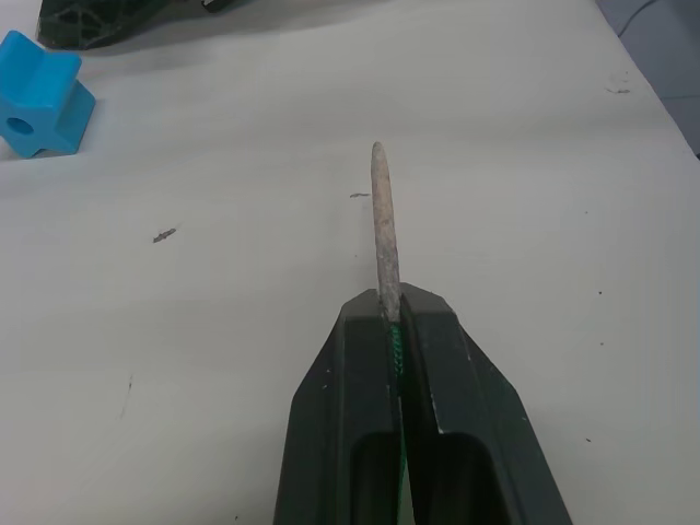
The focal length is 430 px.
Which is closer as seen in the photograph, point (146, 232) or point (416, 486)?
point (416, 486)

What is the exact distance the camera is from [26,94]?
14.0 centimetres

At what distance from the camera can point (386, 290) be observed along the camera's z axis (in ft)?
0.300

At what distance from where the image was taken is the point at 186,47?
0.183 meters

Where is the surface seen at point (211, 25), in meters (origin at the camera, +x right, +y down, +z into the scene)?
(-0.061, -0.104, 0.189)

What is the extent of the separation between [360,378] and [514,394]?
2.4cm

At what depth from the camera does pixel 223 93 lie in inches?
6.43

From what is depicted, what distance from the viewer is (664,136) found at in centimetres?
13.4

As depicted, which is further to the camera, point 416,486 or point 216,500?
point 216,500

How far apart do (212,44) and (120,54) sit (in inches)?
1.66

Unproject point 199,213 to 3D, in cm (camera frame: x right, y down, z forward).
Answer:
(-4.7, -1.5, 13.4)

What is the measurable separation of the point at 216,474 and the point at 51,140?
13.0cm

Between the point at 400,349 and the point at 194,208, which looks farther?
the point at 194,208

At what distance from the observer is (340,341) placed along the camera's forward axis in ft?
0.237

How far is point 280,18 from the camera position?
188 mm

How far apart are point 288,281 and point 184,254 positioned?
34mm

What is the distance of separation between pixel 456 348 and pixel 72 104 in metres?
0.162

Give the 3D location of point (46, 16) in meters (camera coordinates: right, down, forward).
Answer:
(-0.130, -0.104, 0.182)

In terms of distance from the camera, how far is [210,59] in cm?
17.6

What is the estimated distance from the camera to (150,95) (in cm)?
16.9

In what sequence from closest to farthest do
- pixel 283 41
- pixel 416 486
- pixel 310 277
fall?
pixel 416 486 → pixel 310 277 → pixel 283 41

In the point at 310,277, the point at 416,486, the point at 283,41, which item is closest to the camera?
the point at 416,486

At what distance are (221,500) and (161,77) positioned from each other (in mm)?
158
